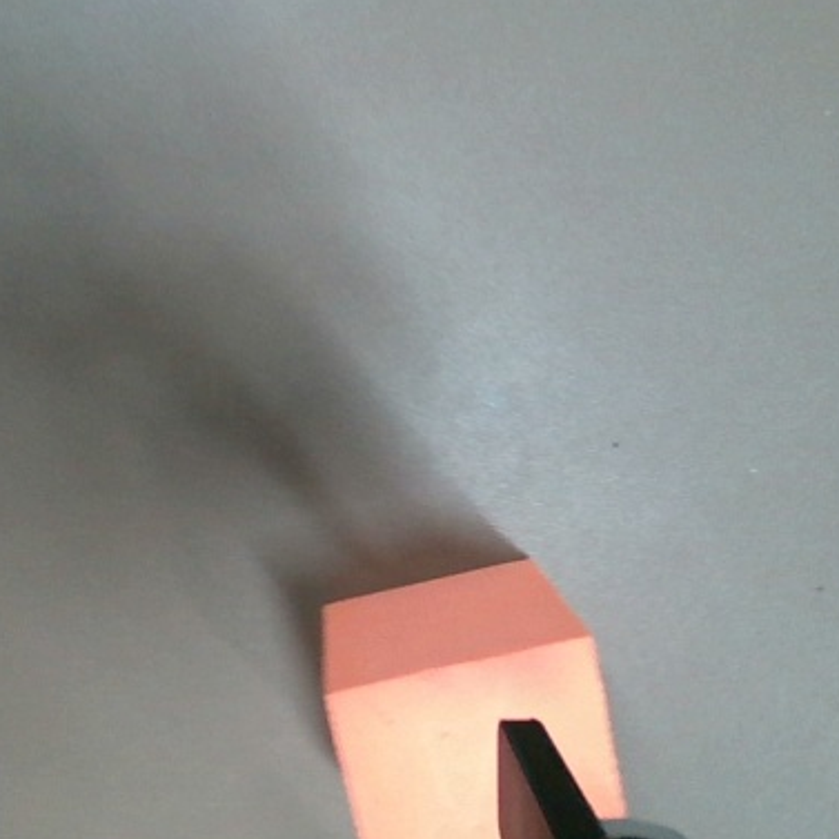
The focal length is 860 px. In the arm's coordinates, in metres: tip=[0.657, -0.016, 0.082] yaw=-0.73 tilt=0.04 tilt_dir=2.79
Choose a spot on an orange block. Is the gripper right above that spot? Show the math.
Orange block: at (435, 662)
Going straight down, the gripper lands at: (273, 589)
Error right in the image ≈ 0.040 m
Error up in the image ≈ 0.002 m
Image right, in the arm's axes = (cos(yaw), sin(yaw)) = (cos(-0.73), sin(-0.73)) = (0.745, -0.667)
Image up, in the arm's axes = (-sin(yaw), cos(yaw)) = (0.667, 0.745)
Move = error right × image right + error up × image up = 0.040 × (0.745, -0.667) + 0.002 × (0.667, 0.745) = (0.031, -0.025) m
Target = tip + move = (0.657, -0.016) + (0.031, -0.025) = (0.688, -0.041) m
Distance to move = √(0.031² + (-0.025)²) = 0.040 m
Lined up (within 0.02 m)? 0.040 ≥ 0.02, so no
